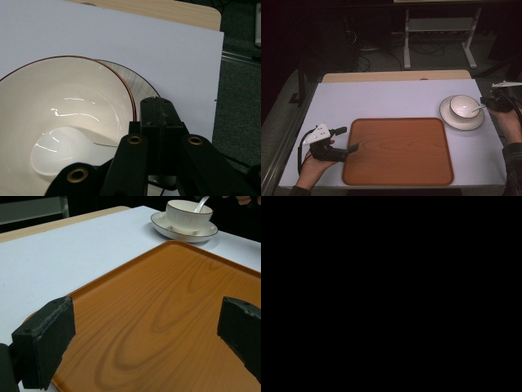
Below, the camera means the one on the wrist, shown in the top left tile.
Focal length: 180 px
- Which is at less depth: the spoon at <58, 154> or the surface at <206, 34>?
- The spoon at <58, 154>
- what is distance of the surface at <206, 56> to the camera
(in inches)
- 9.5 inches
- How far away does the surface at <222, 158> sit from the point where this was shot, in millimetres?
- 62 millimetres
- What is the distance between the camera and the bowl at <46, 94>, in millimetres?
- 164 millimetres
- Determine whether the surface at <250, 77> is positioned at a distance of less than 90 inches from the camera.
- Yes
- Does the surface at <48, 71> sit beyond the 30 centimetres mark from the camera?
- No
